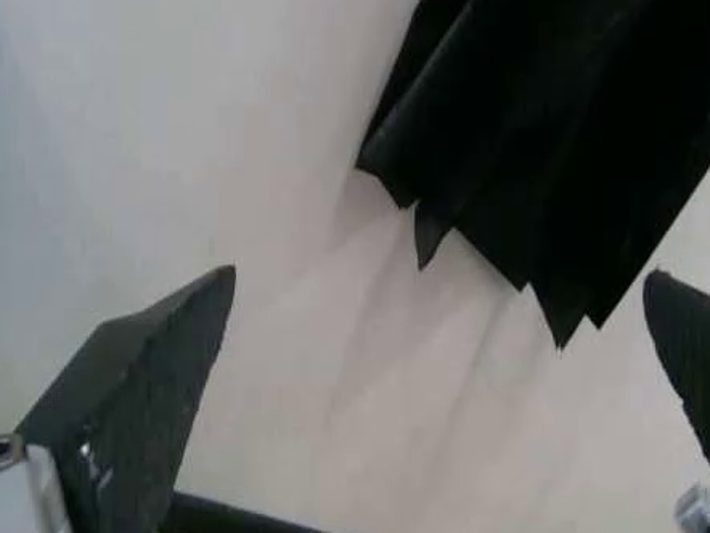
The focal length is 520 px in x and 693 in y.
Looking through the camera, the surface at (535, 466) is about 66.9 centimetres away.
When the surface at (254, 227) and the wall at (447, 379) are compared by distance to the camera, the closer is the surface at (254, 227).
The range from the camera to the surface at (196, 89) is 47.1 centimetres.
